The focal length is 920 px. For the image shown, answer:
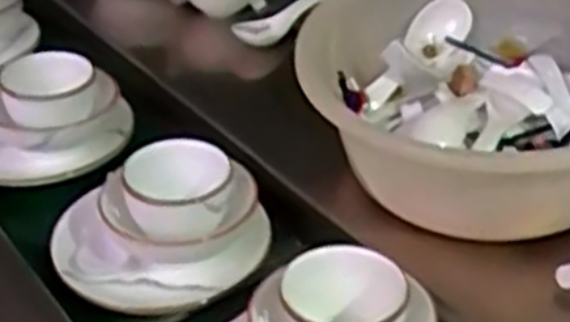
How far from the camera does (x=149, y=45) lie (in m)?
1.007

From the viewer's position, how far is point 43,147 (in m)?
0.737

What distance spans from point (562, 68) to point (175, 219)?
0.331 metres

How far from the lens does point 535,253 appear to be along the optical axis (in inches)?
24.29

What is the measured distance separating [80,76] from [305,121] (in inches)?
9.01

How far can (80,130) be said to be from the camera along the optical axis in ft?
2.457

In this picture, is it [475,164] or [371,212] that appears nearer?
[475,164]

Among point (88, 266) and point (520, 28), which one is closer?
point (88, 266)

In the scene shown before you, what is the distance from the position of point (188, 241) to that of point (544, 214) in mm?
235

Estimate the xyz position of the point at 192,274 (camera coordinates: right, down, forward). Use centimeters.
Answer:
(-6.3, 7.7, 63.2)

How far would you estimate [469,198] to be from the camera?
0.593 metres

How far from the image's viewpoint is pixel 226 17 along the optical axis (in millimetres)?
930

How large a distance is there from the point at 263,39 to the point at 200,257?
324mm

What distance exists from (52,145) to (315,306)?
282 mm

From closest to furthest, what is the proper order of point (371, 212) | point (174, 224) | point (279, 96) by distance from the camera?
1. point (174, 224)
2. point (371, 212)
3. point (279, 96)

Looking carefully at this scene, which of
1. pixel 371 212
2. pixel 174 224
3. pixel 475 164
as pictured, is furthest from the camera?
pixel 371 212

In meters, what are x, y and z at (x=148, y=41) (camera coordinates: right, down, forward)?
(-0.151, -0.132, 1.021)

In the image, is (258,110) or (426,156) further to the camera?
(258,110)

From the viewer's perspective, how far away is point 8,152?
76.4 cm

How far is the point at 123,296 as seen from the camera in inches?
25.17

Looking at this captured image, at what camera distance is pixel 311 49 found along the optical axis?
0.659 meters

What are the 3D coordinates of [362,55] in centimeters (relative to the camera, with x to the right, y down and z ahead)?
(6.0, -8.1, 70.8)

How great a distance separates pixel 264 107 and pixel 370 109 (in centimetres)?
22.3
